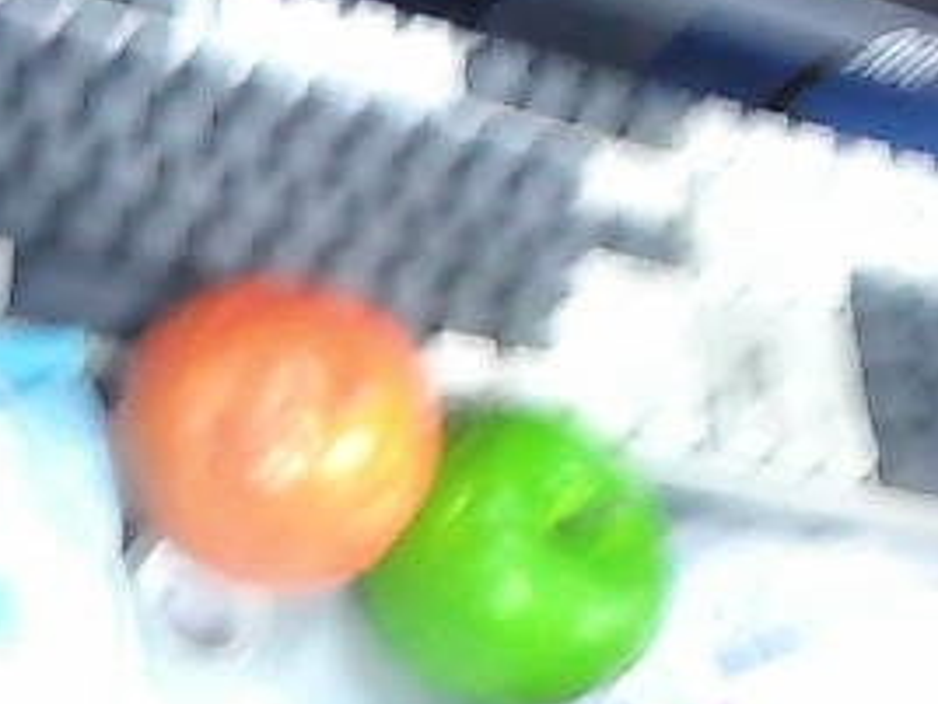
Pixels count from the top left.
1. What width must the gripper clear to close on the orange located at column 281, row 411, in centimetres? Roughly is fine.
Approximately 7cm
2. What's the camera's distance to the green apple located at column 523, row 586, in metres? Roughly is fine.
Approximately 0.39m
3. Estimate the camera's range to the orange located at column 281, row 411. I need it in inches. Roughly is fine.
Approximately 14in
